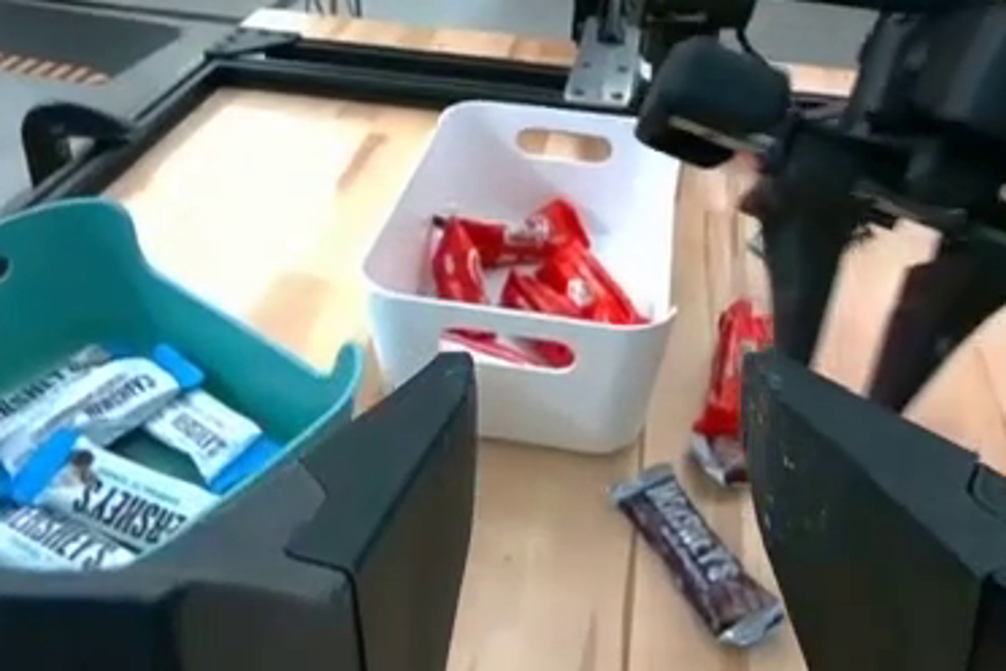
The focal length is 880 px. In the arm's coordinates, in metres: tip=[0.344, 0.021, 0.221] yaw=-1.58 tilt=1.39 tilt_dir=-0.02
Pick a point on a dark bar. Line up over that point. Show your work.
Dark bar: pixel (709, 556)
Going straight down, the gripper lands: below the image
Error right in the image ≈ 0.073 m
Error up in the image ≈ 0.153 m
Image right, in the arm's axes = (cos(yaw), sin(yaw)) = (cos(-1.58), sin(-1.58)) = (-0.009, -1.000)
Image up, in the arm's axes = (-sin(yaw), cos(yaw)) = (1.000, -0.009)
Move = error right × image right + error up × image up = 0.073 × (-0.009, -1.000) + 0.153 × (1.000, -0.009) = (0.152, -0.074) m
Goal = tip + move = (0.344, 0.021) + (0.152, -0.074) = (0.496, -0.053) m
Length of the move = √(0.152² + (-0.074)²) = 0.169 m
Lined up already (within 0.02 m)? 0.169 ≥ 0.02, so no
